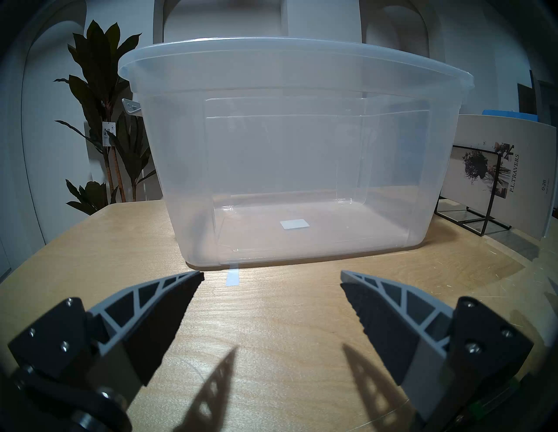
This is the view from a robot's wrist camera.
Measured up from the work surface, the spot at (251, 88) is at nineteen centimetres.
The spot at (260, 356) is zero centimetres above the work surface.
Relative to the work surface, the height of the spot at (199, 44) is twenty-three centimetres.
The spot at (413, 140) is fifteen centimetres above the work surface.
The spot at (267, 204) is eight centimetres above the work surface.
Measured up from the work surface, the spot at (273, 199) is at nine centimetres.
